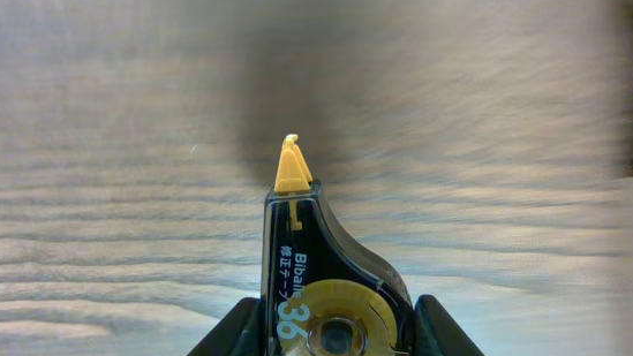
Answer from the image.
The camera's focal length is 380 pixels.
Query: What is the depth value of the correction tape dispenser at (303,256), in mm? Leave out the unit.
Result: 81
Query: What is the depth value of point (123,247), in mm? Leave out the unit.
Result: 197
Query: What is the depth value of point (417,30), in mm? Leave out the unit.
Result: 195
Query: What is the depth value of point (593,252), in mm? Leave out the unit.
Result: 192
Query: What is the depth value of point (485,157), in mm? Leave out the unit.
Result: 194
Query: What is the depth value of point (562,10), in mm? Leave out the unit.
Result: 194
